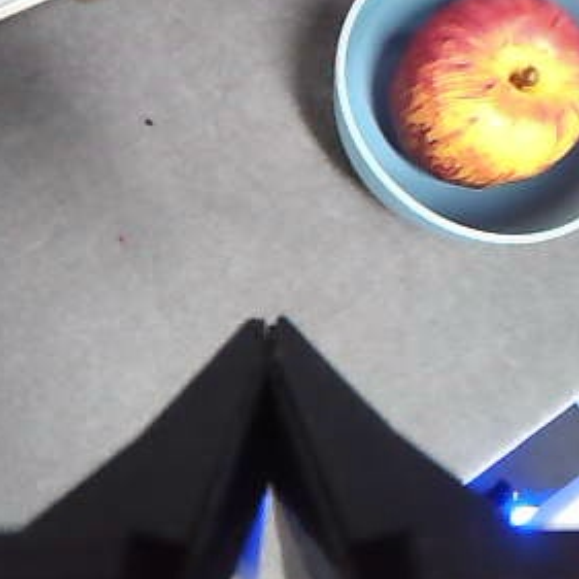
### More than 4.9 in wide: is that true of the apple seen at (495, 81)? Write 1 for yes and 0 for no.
0

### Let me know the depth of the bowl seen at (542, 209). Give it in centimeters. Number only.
35.9

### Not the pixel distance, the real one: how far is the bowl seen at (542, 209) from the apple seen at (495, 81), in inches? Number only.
2.3

